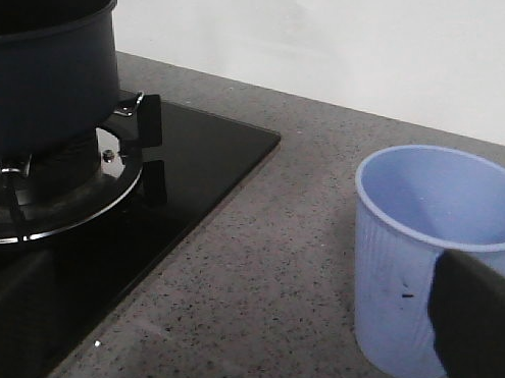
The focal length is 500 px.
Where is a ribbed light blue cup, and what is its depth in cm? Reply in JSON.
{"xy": [430, 200], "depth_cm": 27.5}
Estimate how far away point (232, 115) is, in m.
0.532
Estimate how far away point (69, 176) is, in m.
0.380
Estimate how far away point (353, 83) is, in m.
0.540
